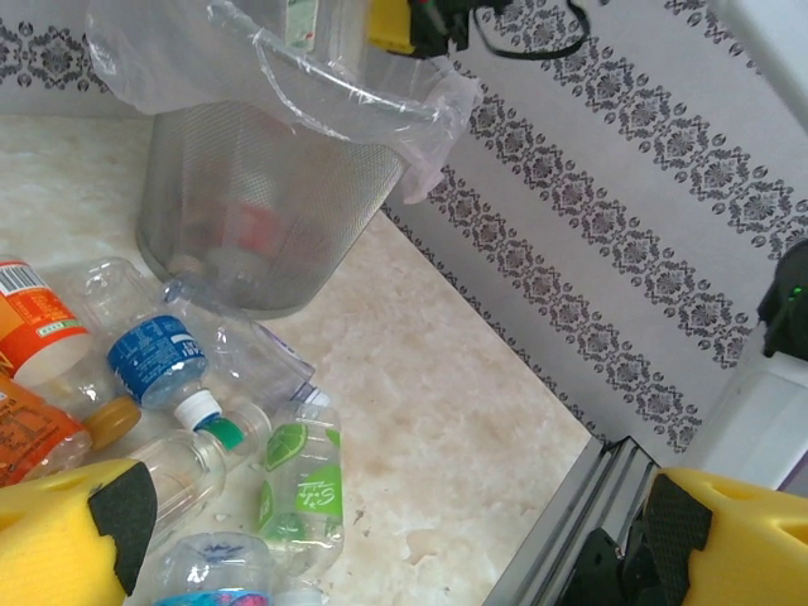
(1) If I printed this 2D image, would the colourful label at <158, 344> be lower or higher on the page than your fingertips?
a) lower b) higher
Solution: b)
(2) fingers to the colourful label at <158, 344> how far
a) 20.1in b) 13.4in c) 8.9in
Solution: b)
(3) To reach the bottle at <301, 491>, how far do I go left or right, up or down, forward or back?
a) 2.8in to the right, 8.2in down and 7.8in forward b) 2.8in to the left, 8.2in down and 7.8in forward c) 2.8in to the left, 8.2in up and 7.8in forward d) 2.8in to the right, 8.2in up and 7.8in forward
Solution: b)
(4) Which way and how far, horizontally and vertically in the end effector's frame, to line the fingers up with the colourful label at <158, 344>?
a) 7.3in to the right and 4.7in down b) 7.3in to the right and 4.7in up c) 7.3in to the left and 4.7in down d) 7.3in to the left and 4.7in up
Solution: c)
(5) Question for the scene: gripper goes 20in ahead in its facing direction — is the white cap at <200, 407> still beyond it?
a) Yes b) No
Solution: b)
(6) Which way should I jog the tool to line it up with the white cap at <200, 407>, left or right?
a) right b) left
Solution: b)
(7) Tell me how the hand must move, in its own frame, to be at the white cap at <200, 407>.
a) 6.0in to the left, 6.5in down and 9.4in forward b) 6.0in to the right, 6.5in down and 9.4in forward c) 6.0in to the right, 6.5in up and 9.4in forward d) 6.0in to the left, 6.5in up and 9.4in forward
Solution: a)
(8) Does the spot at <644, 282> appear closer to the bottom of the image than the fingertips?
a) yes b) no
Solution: b)
